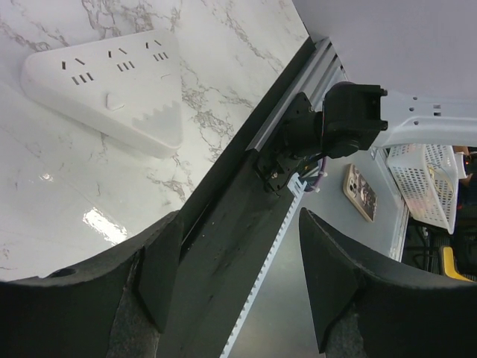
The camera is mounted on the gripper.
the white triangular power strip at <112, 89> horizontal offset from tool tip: Left by 109mm.
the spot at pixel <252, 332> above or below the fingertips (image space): Below.
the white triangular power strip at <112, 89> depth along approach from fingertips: 137mm.
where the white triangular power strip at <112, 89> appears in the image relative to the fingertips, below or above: Above.
